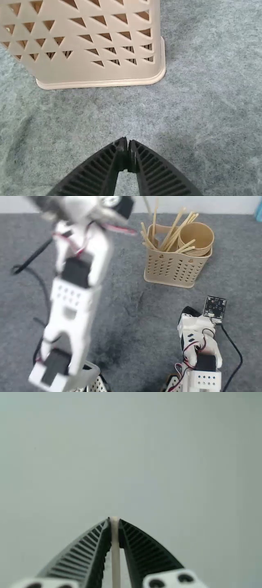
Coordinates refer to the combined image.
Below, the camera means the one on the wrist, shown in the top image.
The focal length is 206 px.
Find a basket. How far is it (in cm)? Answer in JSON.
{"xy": [83, 46], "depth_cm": 16.9}
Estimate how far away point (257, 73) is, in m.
0.199
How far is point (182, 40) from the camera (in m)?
0.232
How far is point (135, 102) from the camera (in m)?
0.200
